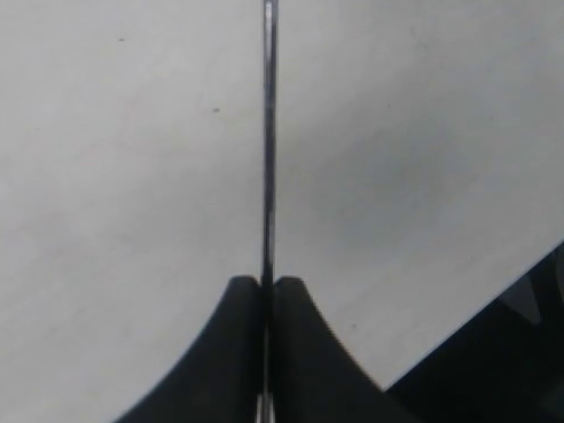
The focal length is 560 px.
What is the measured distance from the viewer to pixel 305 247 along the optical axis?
0.216m

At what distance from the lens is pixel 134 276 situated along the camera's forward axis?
0.186m

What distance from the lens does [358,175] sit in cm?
22.4

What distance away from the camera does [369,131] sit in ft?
0.735

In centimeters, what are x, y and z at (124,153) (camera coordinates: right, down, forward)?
(-5.1, -1.9, 18.0)

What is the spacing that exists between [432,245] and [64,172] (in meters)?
0.152

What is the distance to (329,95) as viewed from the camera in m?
0.214

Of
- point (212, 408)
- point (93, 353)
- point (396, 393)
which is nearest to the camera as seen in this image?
point (212, 408)

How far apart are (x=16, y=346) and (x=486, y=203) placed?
7.73 inches

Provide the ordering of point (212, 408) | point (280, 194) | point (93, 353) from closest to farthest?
point (212, 408)
point (93, 353)
point (280, 194)

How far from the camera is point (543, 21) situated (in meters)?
0.263

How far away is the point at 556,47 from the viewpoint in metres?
0.269

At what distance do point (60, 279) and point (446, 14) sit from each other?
18.3 centimetres

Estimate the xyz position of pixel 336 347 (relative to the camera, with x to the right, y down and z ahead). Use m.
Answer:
(0.008, 0.021, 0.090)

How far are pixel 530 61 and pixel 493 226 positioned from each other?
7.8 cm

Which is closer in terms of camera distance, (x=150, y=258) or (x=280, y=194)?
(x=150, y=258)

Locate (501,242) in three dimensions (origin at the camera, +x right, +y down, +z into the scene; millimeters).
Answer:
(100, 14, 264)

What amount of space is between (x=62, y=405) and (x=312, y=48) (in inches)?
5.80

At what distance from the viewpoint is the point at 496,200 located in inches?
10.26

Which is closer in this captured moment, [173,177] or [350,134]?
[173,177]

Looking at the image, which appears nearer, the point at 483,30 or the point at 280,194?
the point at 280,194

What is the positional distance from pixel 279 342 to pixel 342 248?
5.25 inches

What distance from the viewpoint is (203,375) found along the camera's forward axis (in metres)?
0.080
